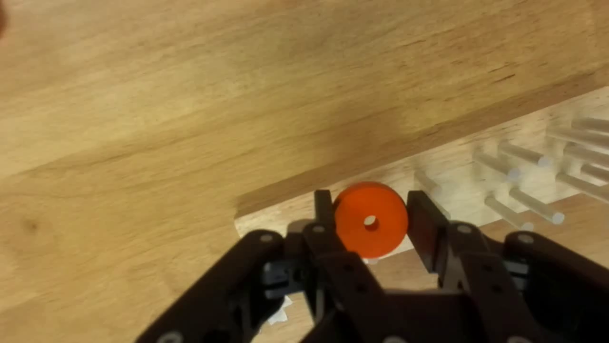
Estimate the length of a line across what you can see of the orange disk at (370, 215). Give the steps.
Actual span ≈ 3.7 cm
Edge pixels: (366, 181), (376, 260)
Span in pixels = √((376 - 366)² + (260 - 181)²) = 80 px
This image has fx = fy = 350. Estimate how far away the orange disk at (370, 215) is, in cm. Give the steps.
Depth = focal length · actual span / span in pixels = 350 · 3.7 / 80 = 16.2 cm
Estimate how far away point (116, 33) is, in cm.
18.6
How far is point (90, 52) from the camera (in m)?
0.19
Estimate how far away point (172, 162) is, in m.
0.20
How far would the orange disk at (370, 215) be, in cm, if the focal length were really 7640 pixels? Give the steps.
Depth = focal length · actual span / span in pixels = 7640 · 3.7 / 80 = 353.4 cm
